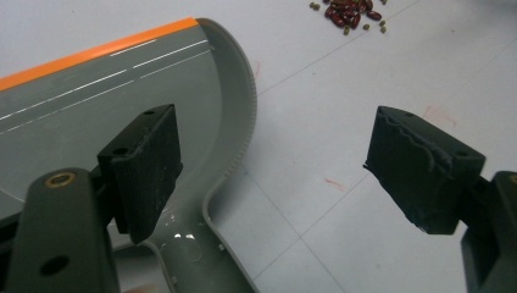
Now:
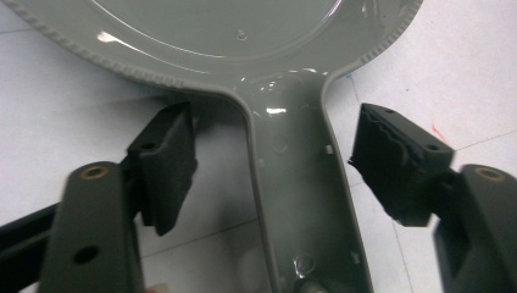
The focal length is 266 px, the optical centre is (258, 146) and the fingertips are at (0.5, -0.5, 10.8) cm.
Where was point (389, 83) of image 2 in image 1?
[278, 164]
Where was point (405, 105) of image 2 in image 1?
[299, 174]
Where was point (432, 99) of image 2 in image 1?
[316, 161]
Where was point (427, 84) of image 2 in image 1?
[308, 152]
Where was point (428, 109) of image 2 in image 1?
[317, 169]
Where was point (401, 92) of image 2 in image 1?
[291, 165]
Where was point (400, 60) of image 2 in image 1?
[279, 145]
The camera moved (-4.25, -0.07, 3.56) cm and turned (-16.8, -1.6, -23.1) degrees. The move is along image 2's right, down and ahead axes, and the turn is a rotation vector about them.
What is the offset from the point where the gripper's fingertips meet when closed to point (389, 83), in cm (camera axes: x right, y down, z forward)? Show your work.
Same point in image 1: (278, 164)
Lens distortion: small
With the camera's turn undone = (278, 164) rotated by (16.8, 1.6, 23.1) degrees = (293, 95)
Shift in x = 293 - 389 = -96 px
Pixels from centre = 293 - 258 = 35 px
Depth = (focal length * move right - pixels from centre * move ahead) / shift = (266 * (-4.25) - 35 * 3.56) / (-96) = (-1130.5 - 124.6) / (-96) = -1255.1 / (-96) = 13.1 cm
Right of the camera = (x - centre x) * depth / focal length = (389 - 258) * 13.1 / 266 = 6.5 cm
Down from the camera = (y - centre y) * depth / focal length = (83 - 146) * 13.1 / 266 = -3.1 cm
Offset = (right, down, depth) - fingertips = (6.5, -3.1, 13.1) - (0.5, -0.5, 10.8) = (6.0, -2.6, 2.3) cm
Between the fingers? no
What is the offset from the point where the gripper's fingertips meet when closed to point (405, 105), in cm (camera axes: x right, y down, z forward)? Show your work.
Same point in image 1: (299, 174)
Lens distortion: small
With the camera's turn undone = (299, 174) rotated by (16.8, 1.6, 23.1) degrees = (308, 113)
Shift in x = 308 - 405 = -97 px
Pixels from centre = 308 - 258 = 50 px
Depth = (focal length * move right - pixels from centre * move ahead) / shift = (266 * (-4.25) - 50 * 3.56) / (-97) = (-1130.5 - 178) / (-97) = -1308.5 / (-97) = 13.5 cm
Right of the camera = (x - centre x) * depth / focal length = (405 - 258) * 13.5 / 266 = 7.5 cm
Down from the camera = (y - centre y) * depth / focal length = (105 - 146) * 13.5 / 266 = -2.1 cm
Offset = (right, down, depth) - fingertips = (7.5, -2.1, 13.5) - (0.5, -0.5, 10.8) = (7.0, -1.6, 2.7) cm
Between the fingers? no
